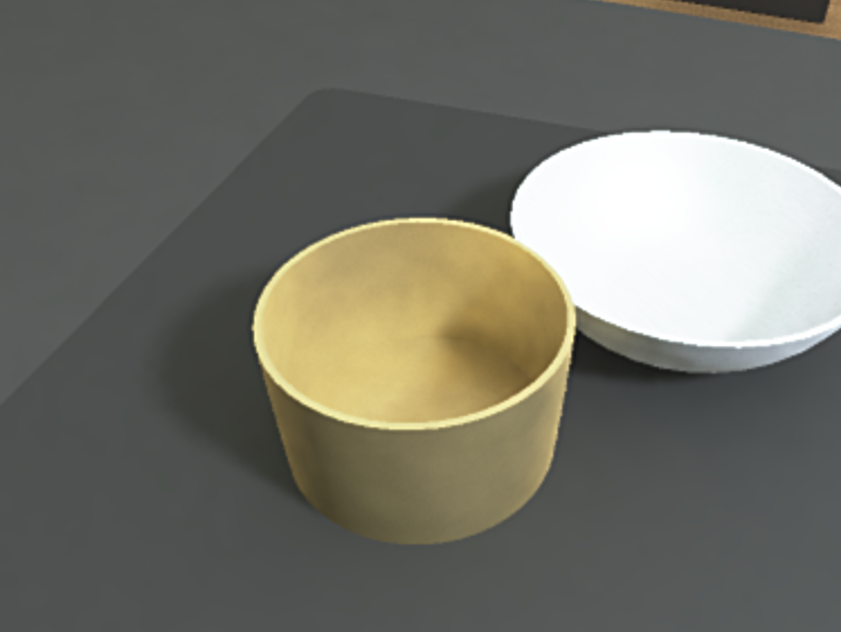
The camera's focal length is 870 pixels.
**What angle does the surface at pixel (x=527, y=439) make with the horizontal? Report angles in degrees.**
87 deg

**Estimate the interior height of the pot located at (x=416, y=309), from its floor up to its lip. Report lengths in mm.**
63 mm

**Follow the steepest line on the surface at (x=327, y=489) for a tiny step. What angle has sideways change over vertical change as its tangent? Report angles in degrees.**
3 deg

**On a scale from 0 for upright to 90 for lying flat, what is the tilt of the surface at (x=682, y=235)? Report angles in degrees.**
55 deg

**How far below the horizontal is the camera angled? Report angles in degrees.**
41 deg

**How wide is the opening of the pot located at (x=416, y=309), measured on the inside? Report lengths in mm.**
116 mm

